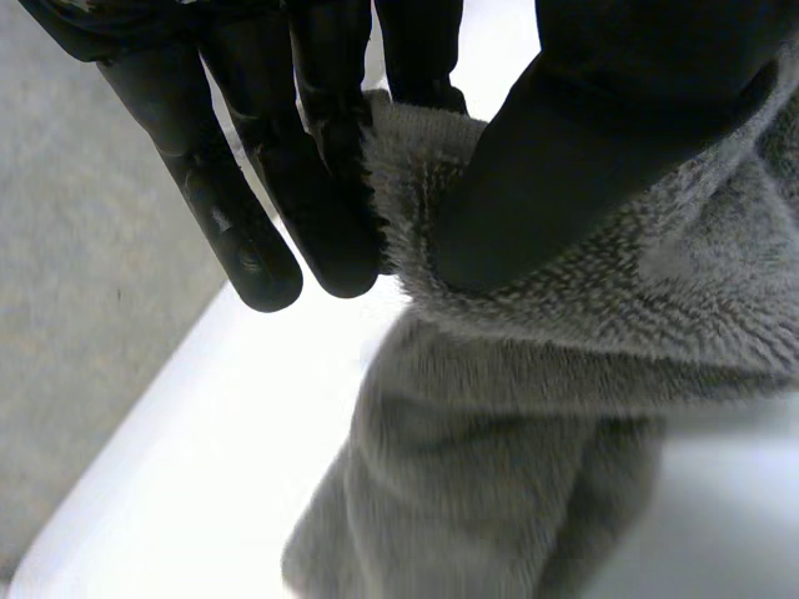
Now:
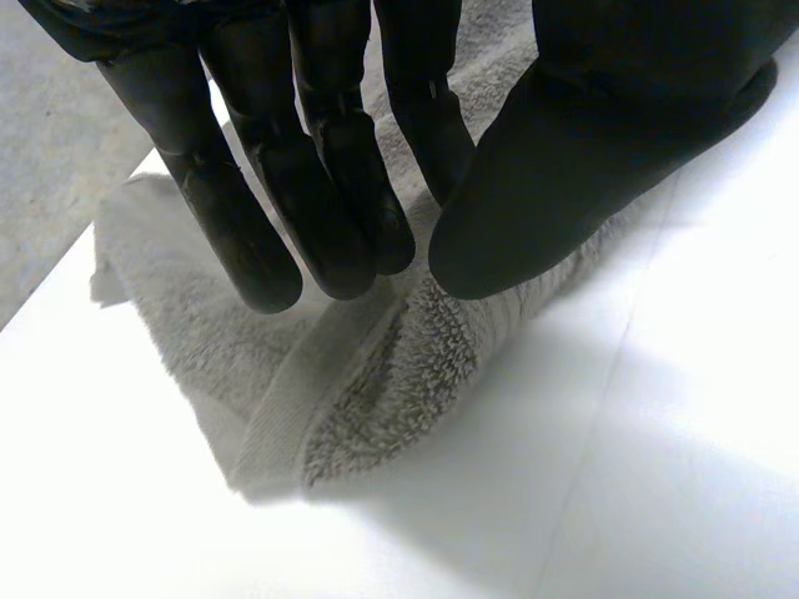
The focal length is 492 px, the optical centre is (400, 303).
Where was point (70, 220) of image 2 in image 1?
[202, 294]
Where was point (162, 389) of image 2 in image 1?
[242, 453]
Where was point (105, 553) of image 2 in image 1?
[202, 555]
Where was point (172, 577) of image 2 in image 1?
[232, 576]
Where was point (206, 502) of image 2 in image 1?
[254, 535]
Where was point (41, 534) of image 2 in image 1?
[172, 535]
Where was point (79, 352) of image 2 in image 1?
[200, 409]
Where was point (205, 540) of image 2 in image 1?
[250, 558]
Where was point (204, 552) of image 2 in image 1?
[248, 565]
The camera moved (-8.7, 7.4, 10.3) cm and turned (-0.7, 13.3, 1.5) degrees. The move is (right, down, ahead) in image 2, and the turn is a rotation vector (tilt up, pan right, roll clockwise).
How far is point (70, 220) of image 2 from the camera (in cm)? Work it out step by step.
In image 1: (202, 294)
Lens distortion: small
Corrected for the turn = (202, 294) rotated by (0.7, -13.3, -1.5) degrees = (52, 294)
Shift in y = 294 - 220 = 74 px
Pixels from centre = 294 - 303 = -9 px
Depth = (focal length * move down - pixels from centre * move ahead) / shift = (492 * 7.4 - (-9) * 10.3) / 74 = (3640.8 - (-92.7)) / 74 = 3733.5 / 74 = 50.5 cm
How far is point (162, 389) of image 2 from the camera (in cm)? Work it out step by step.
In image 1: (242, 453)
Lens distortion: small
Corrected for the turn = (242, 453) rotated by (0.7, -13.3, -1.5) degrees = (109, 469)
Shift in y = 469 - 389 = 80 px
Pixels from centre = 469 - 303 = 166 px
Depth = (focal length * move down - pixels from centre * move ahead) / shift = (492 * 7.4 - 166 * 10.3) / 80 = (3640.8 - 1709.8) / 80 = 1931 / 80 = 24.1 cm
